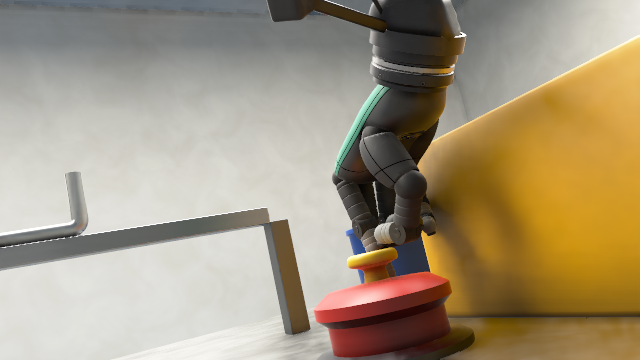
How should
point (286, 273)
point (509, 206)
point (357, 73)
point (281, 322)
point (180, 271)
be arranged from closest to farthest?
point (509, 206) → point (286, 273) → point (281, 322) → point (180, 271) → point (357, 73)

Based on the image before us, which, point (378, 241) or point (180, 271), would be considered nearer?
point (378, 241)

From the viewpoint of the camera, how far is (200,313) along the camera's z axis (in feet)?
14.277

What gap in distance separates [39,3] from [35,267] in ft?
7.302

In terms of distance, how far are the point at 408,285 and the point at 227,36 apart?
5.110 meters

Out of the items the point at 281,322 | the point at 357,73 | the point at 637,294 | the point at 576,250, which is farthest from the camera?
the point at 357,73

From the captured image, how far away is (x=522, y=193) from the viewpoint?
1.163 ft

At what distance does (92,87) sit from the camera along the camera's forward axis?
14.515ft

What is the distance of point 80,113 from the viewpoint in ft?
14.203

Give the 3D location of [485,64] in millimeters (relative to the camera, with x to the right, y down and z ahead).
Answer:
(1902, -1327, 5912)

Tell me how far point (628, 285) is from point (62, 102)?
467.4 centimetres

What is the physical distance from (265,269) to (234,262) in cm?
29.7

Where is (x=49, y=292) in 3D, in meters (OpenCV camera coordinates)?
(-2.057, 0.856, 3.912)

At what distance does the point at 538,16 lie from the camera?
5228 mm

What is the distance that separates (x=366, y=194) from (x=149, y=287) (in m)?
4.155

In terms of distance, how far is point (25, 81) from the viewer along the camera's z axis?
4.205m

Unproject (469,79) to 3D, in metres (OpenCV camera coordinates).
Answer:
(1.789, -1.203, 6.157)

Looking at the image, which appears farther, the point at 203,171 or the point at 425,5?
the point at 203,171

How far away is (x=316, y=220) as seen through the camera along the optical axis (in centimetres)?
503.8

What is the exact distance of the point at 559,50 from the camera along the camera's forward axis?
5065 millimetres

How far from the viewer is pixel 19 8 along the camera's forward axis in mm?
4324

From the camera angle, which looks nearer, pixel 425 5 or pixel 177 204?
pixel 425 5

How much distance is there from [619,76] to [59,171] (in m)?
4.481
